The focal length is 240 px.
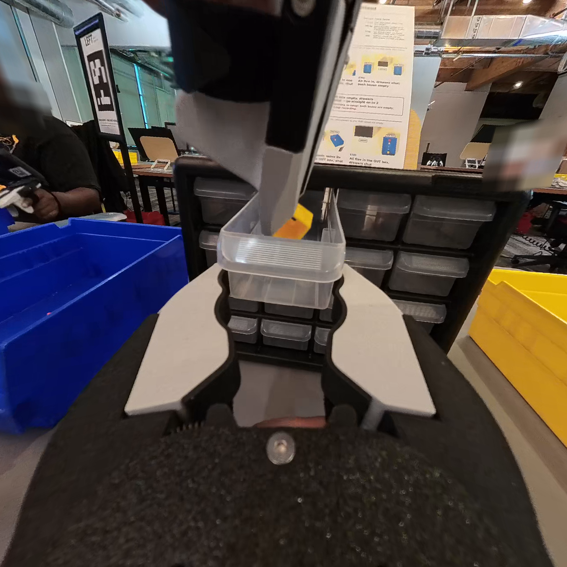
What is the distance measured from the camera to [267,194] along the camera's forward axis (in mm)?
107

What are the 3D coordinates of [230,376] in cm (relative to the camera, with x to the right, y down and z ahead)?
(-1.6, 2.8, 7.1)

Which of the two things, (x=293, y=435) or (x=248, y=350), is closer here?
(x=293, y=435)

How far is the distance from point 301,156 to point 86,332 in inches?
9.72

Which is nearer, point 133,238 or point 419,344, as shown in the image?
point 419,344

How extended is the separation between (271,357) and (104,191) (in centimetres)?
142.1

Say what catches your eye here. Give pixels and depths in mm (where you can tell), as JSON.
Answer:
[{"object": "yellow bin", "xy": [527, 334], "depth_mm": 254}, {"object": "grey bench", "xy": [478, 377], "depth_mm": 286}, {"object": "cabinet", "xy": [460, 306], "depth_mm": 209}, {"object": "printed instruction board", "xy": [377, 92], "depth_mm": 421}, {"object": "glossy blue bin", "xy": [76, 291]}, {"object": "clear drawer", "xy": [280, 256]}]

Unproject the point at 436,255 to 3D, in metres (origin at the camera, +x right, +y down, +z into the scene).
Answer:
(0.129, -0.024, 0.202)

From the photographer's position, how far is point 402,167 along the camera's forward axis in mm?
410

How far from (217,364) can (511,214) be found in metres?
0.22

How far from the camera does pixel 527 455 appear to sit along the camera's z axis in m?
0.21

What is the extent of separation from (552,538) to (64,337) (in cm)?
39.1

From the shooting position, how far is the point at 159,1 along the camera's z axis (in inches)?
3.44

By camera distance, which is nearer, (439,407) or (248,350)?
(439,407)

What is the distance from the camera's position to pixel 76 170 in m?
0.93

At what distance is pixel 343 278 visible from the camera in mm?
112

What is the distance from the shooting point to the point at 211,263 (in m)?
0.24

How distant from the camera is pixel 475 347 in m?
0.33
